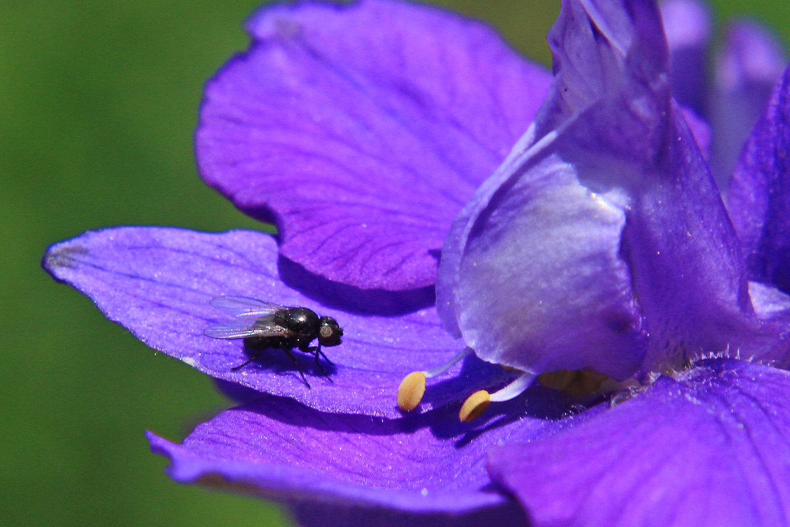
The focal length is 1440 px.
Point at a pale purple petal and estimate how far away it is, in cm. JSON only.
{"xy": [253, 269], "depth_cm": 5.6}
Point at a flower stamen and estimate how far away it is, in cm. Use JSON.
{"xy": [418, 383], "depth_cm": 5.1}
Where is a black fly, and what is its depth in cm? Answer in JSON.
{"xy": [276, 328], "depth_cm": 5.4}
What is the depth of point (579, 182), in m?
0.047
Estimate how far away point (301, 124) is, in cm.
6.0
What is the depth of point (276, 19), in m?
0.064
